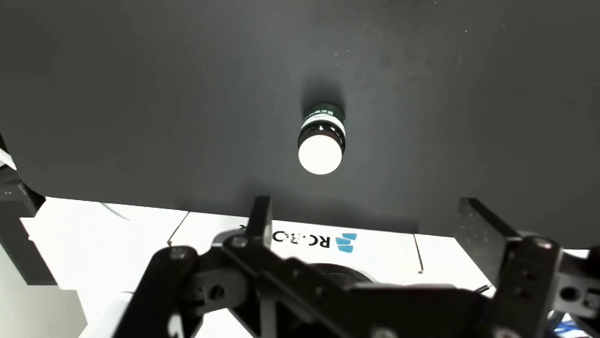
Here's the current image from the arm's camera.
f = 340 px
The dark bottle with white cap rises 12.2 cm from the table.
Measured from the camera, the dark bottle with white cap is 41.4 cm away.
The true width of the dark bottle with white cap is 5.9 cm.
